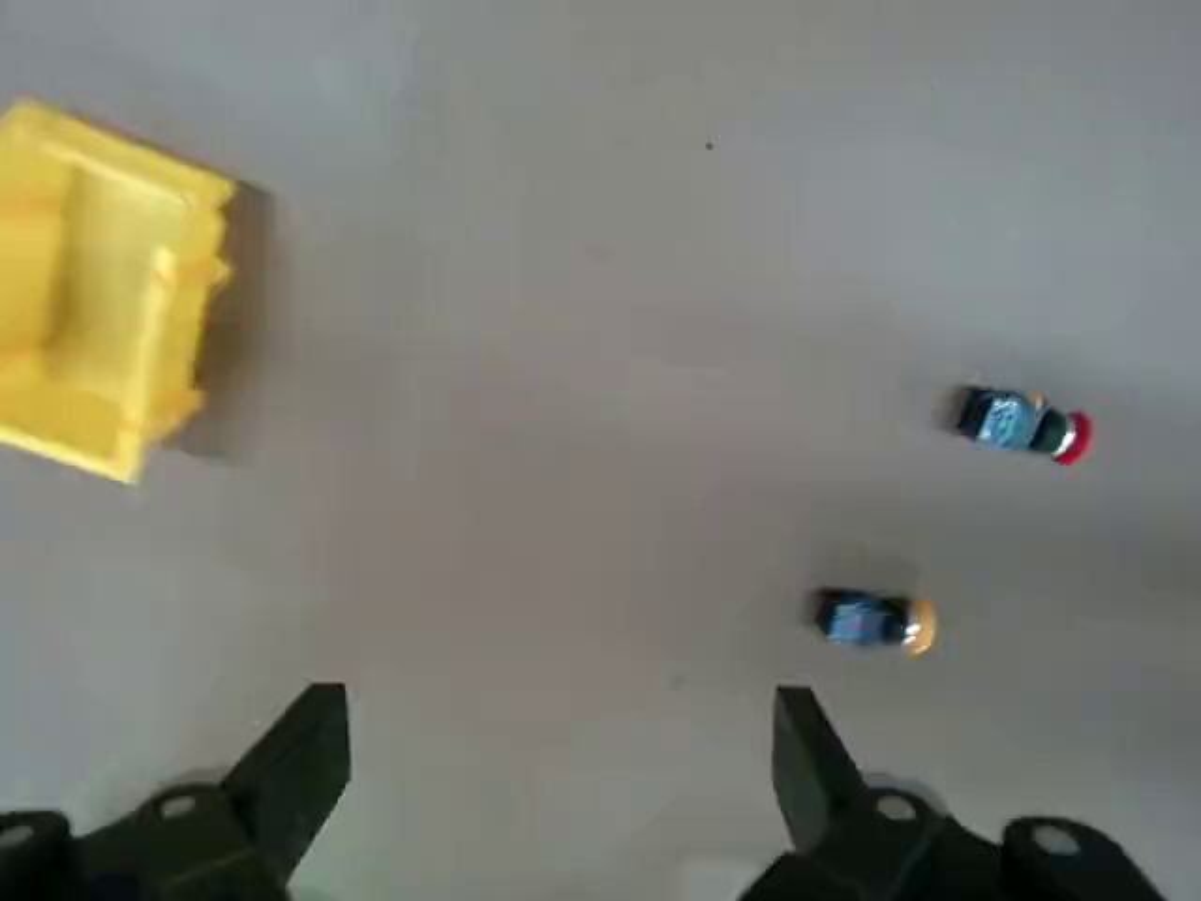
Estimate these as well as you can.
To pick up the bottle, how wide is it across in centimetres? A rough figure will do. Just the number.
4
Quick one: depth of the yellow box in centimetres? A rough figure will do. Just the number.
45
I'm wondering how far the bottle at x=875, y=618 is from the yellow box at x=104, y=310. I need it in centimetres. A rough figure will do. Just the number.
57
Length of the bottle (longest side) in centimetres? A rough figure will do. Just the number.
10
